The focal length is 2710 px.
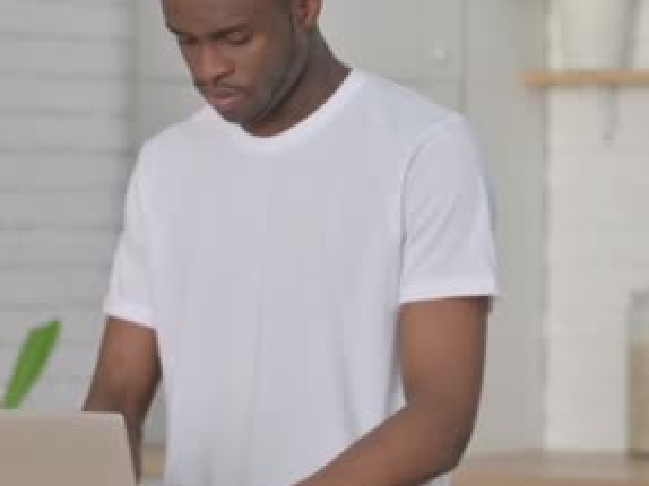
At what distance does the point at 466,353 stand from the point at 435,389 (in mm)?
60

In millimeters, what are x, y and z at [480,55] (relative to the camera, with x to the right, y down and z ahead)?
(320, -385, 5594)

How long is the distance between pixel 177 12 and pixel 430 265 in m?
0.43

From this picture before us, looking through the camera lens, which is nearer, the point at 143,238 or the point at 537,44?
the point at 143,238

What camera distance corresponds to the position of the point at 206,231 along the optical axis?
3427 millimetres

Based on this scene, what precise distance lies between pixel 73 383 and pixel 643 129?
132cm

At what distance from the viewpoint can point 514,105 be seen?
5.71 metres

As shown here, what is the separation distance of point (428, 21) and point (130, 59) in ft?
2.32

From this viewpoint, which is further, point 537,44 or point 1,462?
point 537,44

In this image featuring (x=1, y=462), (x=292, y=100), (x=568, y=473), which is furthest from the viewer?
(x=568, y=473)

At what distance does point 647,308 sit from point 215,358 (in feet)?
7.66

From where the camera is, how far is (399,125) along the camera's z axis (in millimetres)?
3322

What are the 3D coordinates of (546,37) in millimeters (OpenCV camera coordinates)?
(474, -440, 5837)

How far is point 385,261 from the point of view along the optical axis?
331 centimetres

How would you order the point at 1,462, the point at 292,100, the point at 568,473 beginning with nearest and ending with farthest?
the point at 1,462
the point at 292,100
the point at 568,473

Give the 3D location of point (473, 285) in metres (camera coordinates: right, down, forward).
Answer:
(0.18, 0.05, 3.22)

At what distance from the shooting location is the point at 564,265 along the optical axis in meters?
5.83

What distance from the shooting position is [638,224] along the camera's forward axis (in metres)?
5.76

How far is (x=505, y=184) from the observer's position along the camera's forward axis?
224 inches

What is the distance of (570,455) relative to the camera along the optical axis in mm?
5680

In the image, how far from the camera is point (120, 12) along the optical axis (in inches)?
230

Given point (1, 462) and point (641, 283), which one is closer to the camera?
point (1, 462)

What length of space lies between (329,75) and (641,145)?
249 cm
